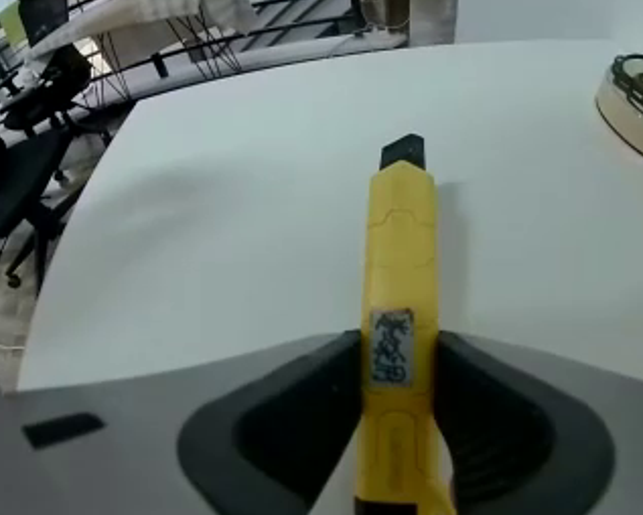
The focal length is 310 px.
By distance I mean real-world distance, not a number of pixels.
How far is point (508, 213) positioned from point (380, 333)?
0.112 metres

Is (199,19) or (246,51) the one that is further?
(246,51)

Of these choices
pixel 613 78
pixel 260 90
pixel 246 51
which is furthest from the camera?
pixel 246 51

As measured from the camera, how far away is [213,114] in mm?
266

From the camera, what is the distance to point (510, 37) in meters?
0.450

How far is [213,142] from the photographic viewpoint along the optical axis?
9.53 inches

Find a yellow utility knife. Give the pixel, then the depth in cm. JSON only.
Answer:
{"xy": [400, 272], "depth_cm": 10.6}

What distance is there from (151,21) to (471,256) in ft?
5.225

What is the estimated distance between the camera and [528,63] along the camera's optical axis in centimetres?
22.2

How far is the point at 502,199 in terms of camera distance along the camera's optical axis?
6.31 inches

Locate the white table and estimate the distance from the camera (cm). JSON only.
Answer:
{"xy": [558, 254], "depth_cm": 13.6}

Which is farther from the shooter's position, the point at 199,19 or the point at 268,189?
the point at 199,19

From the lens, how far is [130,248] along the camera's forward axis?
0.668 ft

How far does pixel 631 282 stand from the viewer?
0.379 ft

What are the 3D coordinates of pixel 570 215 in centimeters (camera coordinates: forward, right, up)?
(14.3, 14.7, 1.8)

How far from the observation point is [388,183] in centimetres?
10.9

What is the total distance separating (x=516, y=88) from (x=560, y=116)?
52 mm

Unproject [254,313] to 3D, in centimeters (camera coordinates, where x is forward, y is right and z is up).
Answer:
(16.3, -3.4, -2.9)

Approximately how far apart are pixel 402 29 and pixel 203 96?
6.817 feet
